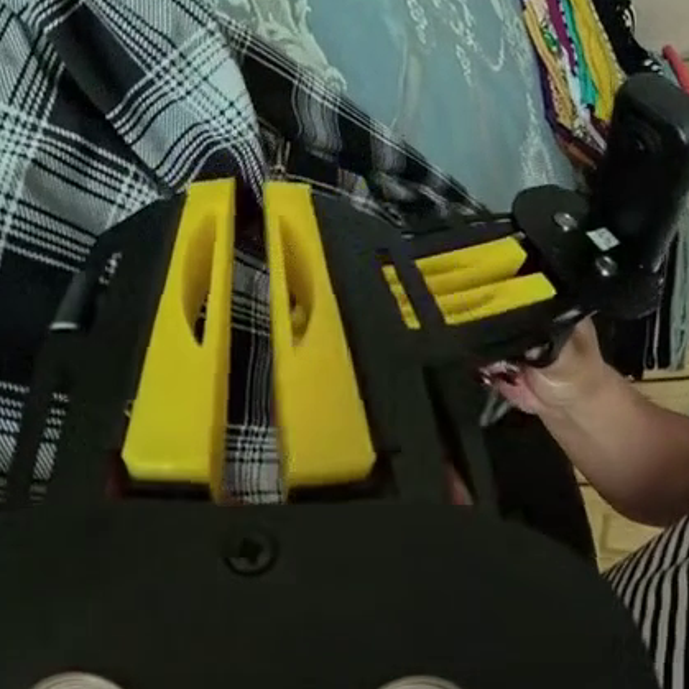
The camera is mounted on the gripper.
Check whether the spot at pixel column 612, row 51 lies at a greater depth than the spot at pixel column 561, row 143. True or false? false
Q: distance between the spot at pixel column 612, row 51 and the spot at pixel column 653, row 351? (Unit: centimetres) Just the number. 78.9
Does the spot at pixel column 653, row 351 appear deeper in the image than the spot at pixel column 23, row 130? True or false? true
Between the spot at pixel column 334, row 38 and the spot at pixel column 104, row 81, which is further from where the shot was taken? spot at pixel column 334, row 38
Where along the depth axis is the spot at pixel column 18, row 219, counting from the camera? (Unit: centimetres) Just the number. 16.5
